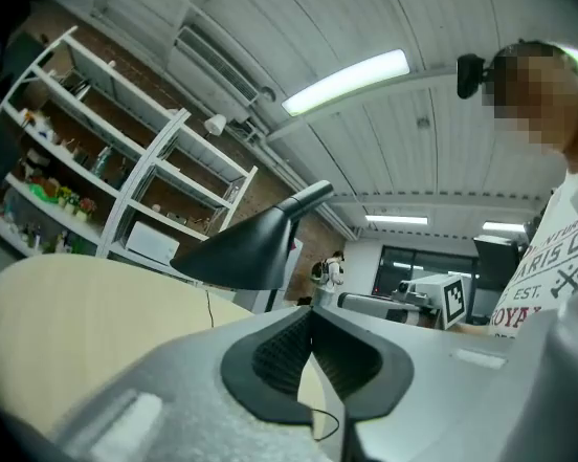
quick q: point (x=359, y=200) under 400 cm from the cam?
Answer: Yep
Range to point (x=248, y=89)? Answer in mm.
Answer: 1457 mm
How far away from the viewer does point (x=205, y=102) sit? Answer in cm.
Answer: 169.2 cm
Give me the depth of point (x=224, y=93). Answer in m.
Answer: 1.494 m
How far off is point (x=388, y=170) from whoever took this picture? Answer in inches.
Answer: 78.9 in
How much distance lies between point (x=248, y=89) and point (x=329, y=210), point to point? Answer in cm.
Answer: 254.7 cm
